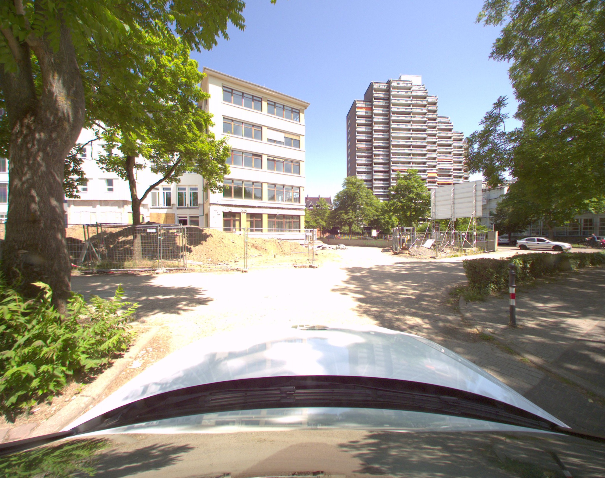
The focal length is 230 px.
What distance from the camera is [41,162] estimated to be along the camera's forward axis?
2.66m

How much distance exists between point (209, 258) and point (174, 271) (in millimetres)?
3920

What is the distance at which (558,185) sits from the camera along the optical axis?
9469mm

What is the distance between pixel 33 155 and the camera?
2634mm

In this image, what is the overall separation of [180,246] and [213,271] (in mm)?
5077

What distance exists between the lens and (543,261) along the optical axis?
7.81 meters

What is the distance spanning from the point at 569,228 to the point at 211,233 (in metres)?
58.6

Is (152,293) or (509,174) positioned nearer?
(152,293)

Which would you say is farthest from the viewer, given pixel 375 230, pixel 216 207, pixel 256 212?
pixel 375 230

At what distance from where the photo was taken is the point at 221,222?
1099 inches

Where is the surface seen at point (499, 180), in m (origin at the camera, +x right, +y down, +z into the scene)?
(5.98, -1.75, 7.02)

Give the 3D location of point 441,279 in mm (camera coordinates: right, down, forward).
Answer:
(4931, 1501, 8274)

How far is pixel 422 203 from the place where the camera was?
1208 inches

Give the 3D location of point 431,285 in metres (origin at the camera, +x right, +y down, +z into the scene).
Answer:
(4.03, 1.51, 7.29)

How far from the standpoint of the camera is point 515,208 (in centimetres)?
3824

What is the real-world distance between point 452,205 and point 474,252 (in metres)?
6.61

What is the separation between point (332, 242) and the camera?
42.7 m

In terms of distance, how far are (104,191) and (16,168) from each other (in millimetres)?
34514

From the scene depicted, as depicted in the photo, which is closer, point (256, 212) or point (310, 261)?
point (310, 261)

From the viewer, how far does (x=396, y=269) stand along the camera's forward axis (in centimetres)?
1103

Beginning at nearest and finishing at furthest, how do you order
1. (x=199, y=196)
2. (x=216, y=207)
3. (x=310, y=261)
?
(x=310, y=261) → (x=216, y=207) → (x=199, y=196)

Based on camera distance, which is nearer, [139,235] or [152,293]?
[152,293]

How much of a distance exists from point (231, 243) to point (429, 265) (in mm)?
13057
